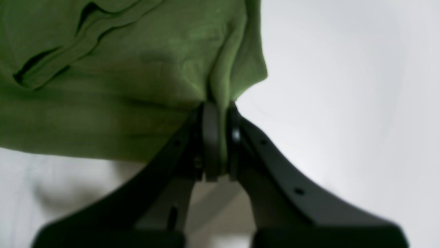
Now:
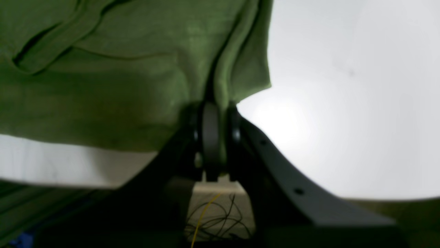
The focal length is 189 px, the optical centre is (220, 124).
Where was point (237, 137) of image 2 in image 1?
on the gripper
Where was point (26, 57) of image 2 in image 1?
moved
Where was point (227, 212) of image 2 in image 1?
out of view
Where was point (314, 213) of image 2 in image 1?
on the gripper
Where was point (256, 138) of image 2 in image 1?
on the gripper
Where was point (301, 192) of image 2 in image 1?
on the gripper
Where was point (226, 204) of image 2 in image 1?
out of view
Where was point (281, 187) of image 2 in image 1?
on the gripper
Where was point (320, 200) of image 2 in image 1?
on the gripper
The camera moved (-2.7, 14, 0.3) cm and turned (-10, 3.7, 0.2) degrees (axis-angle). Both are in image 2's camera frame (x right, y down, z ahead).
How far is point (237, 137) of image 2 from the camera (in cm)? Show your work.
In image 1: it moves with the camera, so can't triangulate
Estimated depth ≈ 9.1 cm
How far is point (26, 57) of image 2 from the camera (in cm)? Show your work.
In image 1: it moved, so can't triangulate
Estimated depth ≈ 11.9 cm
